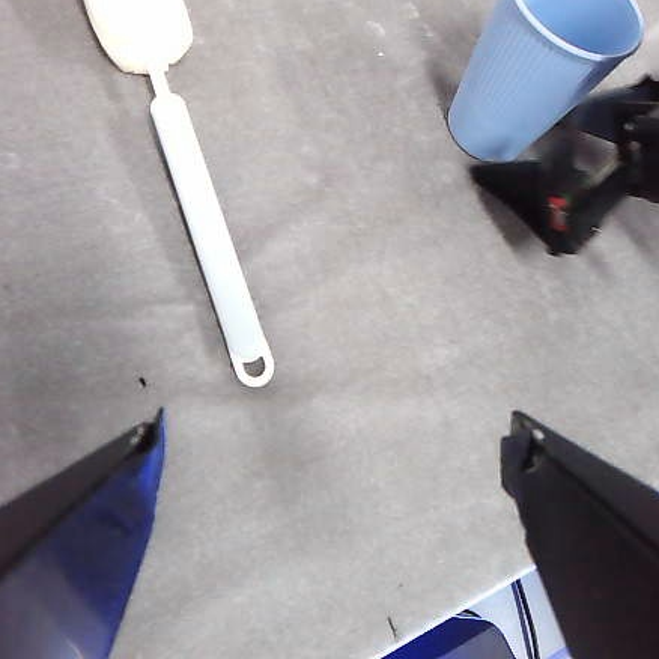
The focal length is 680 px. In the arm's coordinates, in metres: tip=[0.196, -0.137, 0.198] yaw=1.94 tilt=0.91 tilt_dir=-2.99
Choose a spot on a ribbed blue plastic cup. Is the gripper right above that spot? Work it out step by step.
Ribbed blue plastic cup: at (560, 11)
Spot straight below the gripper: (217, 577)
Error right in the image ≈ 0.157 m
Error up in the image ≈ 0.291 m
Image right, in the arm's axes = (cos(yaw), sin(yaw)) = (cos(1.94), sin(1.94)) = (-0.361, 0.933)
Image up, in the arm's axes = (-sin(yaw), cos(yaw)) = (-0.933, -0.361)
Move = error right × image right + error up × image up = 0.157 × (-0.361, 0.933) + 0.291 × (-0.933, -0.361) = (-0.328, 0.041) m
Goal = tip + move = (0.196, -0.137) + (-0.328, 0.041) = (-0.132, -0.096) m
Length of the move = √((-0.328)² + 0.041²) = 0.331 m
Lined up (within 0.02 m)? 0.331 ≥ 0.02, so no
